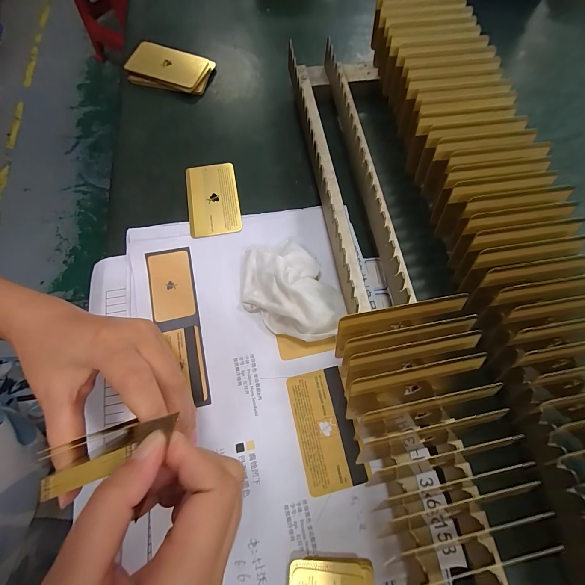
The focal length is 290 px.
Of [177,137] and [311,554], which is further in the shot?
[177,137]

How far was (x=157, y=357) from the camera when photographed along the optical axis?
0.192m

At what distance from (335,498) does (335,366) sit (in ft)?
0.314

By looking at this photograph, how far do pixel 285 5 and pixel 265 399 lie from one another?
501 mm

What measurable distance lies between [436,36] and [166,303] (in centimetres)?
33.9

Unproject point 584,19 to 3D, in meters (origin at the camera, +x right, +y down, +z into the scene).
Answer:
(0.410, -0.383, 0.407)

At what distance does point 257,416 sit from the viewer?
9.06 inches

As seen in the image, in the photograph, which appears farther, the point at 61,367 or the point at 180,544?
the point at 61,367

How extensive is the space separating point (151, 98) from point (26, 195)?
47.54 inches

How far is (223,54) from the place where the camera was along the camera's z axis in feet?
1.208

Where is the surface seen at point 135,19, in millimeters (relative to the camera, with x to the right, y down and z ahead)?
(-208, -361, 382)

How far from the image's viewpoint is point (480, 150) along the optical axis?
228mm

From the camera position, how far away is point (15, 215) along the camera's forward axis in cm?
109.2

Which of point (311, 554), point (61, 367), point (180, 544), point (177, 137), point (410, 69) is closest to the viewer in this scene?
point (180, 544)

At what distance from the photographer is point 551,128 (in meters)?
0.336

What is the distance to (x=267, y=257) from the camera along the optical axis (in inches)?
9.96

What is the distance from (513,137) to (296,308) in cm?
22.2

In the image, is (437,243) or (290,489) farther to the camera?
(437,243)

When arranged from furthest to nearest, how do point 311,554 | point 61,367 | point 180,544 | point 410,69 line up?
point 410,69 > point 311,554 > point 61,367 > point 180,544

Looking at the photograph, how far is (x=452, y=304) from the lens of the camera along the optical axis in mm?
190

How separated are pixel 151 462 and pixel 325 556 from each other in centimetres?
15.6

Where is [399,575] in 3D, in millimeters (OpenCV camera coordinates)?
(74, 197, 202)

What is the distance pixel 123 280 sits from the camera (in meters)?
0.265
